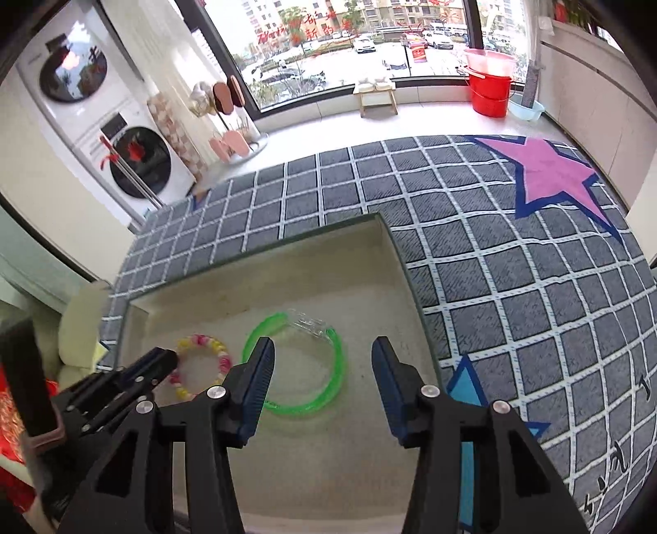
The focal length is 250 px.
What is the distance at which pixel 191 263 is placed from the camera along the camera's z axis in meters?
0.274

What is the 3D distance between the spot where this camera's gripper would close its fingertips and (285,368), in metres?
0.056

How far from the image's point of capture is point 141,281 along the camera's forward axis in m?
0.296

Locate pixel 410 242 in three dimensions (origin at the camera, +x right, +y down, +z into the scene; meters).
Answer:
(0.072, -0.031, 0.196)

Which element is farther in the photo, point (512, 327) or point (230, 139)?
point (230, 139)

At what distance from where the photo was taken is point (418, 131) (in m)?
1.183

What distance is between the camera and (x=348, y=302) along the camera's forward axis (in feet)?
0.602

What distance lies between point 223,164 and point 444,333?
1924 mm

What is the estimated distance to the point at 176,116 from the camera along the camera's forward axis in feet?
4.095

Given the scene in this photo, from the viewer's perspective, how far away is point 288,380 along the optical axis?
0.166m

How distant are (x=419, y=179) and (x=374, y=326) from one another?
161mm

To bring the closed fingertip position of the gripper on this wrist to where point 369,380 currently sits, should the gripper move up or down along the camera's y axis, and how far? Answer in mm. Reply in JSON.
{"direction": "down", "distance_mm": 28}

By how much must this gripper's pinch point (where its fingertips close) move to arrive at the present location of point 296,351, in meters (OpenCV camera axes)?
(-0.019, 0.014, 0.046)

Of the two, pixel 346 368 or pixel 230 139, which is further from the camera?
pixel 230 139

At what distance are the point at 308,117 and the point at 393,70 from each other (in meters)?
0.732

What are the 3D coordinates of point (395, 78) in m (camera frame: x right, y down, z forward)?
(0.504, -1.382, 1.265)

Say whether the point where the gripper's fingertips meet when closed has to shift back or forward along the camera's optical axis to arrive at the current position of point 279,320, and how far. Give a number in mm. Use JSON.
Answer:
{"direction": "forward", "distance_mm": 61}

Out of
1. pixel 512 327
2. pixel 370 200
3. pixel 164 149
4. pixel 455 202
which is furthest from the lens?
pixel 164 149

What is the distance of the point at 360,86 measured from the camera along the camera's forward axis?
124.4cm

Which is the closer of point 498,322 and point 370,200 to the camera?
point 498,322

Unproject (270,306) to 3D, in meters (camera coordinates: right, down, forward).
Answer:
(-0.041, 0.021, 0.201)

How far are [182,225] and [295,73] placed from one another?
1.725 m

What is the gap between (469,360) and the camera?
0.458 ft

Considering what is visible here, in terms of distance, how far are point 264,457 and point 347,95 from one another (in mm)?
1916

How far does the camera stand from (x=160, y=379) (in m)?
0.160

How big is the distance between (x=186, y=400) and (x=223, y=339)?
65 mm

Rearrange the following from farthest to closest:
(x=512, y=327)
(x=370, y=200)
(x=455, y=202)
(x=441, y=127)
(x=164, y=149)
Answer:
(x=164, y=149) > (x=441, y=127) > (x=370, y=200) > (x=455, y=202) > (x=512, y=327)
